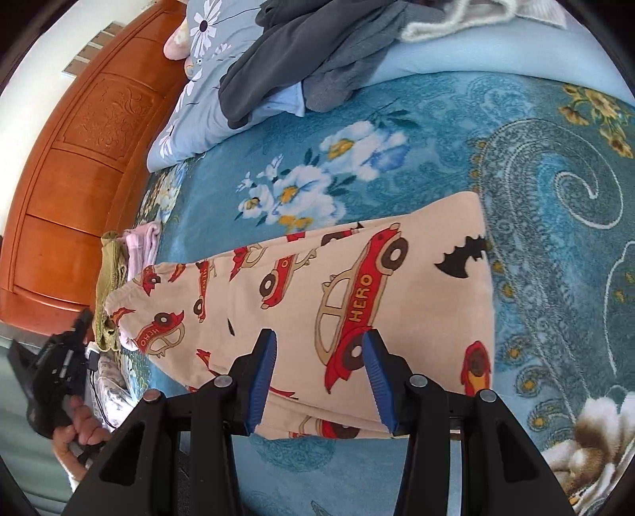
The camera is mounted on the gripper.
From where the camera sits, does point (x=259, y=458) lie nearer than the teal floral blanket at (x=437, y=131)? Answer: no
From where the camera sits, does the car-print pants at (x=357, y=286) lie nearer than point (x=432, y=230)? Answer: no
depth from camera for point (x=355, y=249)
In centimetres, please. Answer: Depth: 18.1 cm.
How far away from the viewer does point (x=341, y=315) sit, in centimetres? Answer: It's 16.9 cm away.
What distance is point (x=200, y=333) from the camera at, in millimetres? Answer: Roughly 263 mm.
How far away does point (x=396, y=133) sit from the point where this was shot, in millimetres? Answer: 192 mm.
